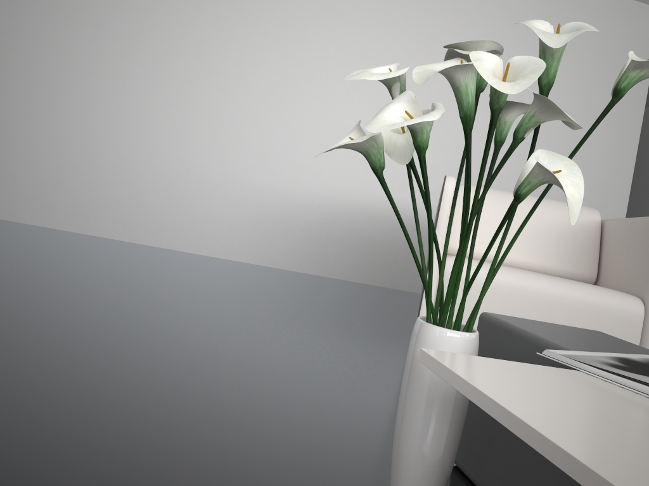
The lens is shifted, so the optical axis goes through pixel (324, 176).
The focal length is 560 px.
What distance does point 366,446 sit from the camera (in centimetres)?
114

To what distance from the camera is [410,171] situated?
95 centimetres

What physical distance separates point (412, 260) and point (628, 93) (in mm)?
2146

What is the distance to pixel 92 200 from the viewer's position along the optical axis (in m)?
3.44

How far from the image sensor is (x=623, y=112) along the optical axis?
168 inches

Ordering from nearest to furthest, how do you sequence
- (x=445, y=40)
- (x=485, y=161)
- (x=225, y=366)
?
(x=485, y=161)
(x=225, y=366)
(x=445, y=40)

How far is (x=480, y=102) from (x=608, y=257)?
195 centimetres

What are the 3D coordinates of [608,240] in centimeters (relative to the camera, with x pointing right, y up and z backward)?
(118, -27, -232)

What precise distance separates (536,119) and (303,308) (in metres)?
1.86

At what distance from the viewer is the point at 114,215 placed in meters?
3.47

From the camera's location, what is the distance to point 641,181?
6.05 m

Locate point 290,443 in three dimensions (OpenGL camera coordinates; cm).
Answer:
(-7, -52, -108)

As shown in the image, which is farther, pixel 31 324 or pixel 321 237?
pixel 321 237

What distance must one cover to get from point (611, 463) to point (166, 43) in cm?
352

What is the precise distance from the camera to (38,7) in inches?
133

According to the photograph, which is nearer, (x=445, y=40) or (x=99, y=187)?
(x=99, y=187)

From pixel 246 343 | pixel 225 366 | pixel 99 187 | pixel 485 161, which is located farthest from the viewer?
pixel 99 187

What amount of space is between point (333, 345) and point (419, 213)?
2.11 m

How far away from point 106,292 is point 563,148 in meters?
3.40

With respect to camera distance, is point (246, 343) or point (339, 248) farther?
point (339, 248)

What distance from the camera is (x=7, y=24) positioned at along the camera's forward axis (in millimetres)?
3351

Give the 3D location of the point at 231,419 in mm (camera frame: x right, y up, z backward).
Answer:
(-190, -496, -1136)

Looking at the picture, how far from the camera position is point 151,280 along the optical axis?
242cm
